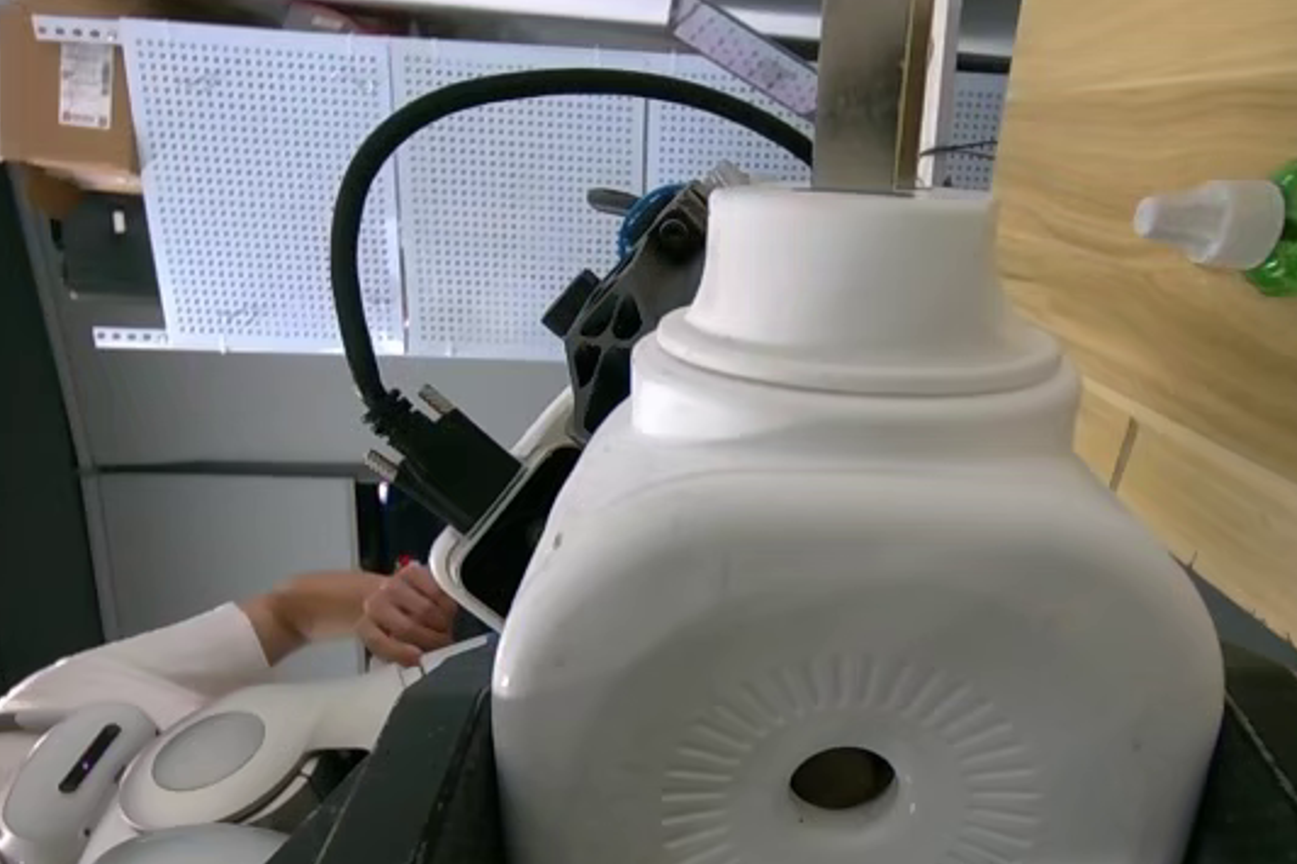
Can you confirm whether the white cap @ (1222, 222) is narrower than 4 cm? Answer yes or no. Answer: yes
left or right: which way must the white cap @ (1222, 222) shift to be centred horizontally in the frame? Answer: left
